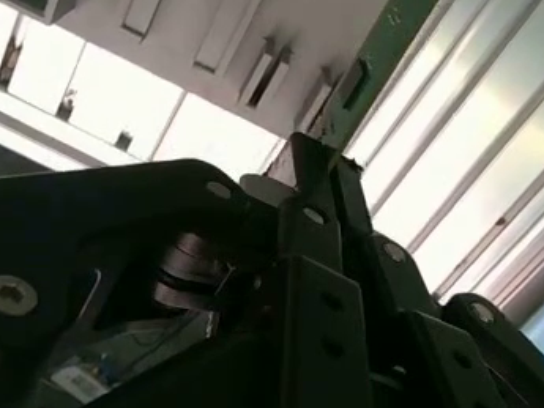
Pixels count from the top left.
Point (353, 361) and point (434, 133): which of them is farther from the lens?
point (434, 133)
How far back from the lens is point (311, 35) (millimetres)?
345
What's the camera's distance to point (305, 104) (millimetres)?
359
dist point (290, 274) to point (311, 35) (millimetres)?
273
Identify the one closer to the camera: point (290, 274) or point (199, 164).
point (290, 274)
Camera distance of point (93, 172) (millimetres)?
100
How far do you reckon point (305, 104) is from point (353, 361) (millimetres)?
287
